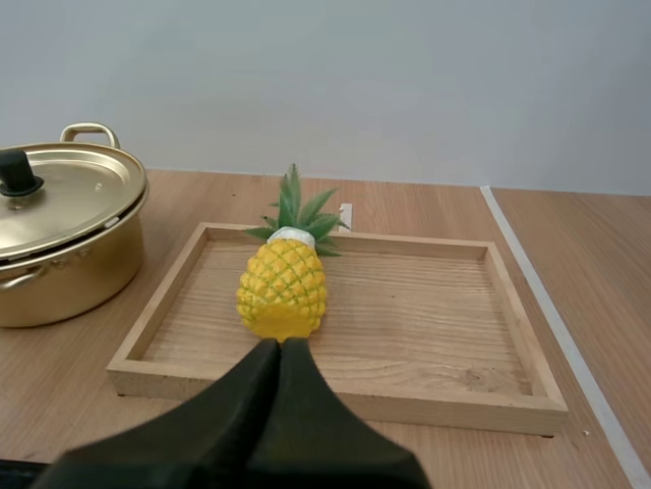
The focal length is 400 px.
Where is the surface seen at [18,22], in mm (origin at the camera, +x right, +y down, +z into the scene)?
(-323, -235, 409)

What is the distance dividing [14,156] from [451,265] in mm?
342

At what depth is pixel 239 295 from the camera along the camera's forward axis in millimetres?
246

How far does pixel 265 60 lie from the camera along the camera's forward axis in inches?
16.21

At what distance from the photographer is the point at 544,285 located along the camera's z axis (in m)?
0.333

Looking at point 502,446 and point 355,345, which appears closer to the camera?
point 502,446

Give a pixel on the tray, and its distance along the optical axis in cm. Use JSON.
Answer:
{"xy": [427, 307], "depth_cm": 29.8}

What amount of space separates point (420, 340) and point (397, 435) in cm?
6.8

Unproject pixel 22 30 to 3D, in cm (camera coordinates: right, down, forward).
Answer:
(-32.2, -23.0, 41.3)

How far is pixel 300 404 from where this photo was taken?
0.243ft

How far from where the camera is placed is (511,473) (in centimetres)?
20.9

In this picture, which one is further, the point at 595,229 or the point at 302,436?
the point at 595,229

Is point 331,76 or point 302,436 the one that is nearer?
point 302,436

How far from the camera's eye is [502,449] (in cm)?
21.9

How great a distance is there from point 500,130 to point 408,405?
0.341 meters

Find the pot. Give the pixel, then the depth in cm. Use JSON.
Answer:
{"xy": [71, 286], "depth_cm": 27.2}

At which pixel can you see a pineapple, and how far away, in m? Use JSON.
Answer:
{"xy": [283, 288], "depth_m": 0.234}

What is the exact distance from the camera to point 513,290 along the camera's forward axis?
0.290 m

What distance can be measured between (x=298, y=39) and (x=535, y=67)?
0.242 m

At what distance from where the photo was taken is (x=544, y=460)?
0.214 metres
